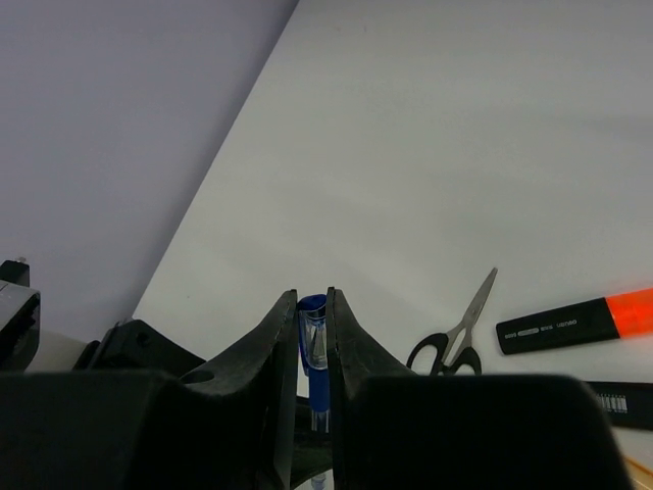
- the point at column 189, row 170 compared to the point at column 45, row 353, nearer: The point at column 45, row 353
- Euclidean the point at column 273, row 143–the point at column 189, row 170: 162 mm
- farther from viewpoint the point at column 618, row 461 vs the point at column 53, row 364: The point at column 53, row 364
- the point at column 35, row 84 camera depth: 465 mm
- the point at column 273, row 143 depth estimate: 550 mm
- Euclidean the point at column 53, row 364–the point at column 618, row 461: 203 mm
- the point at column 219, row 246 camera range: 541 mm
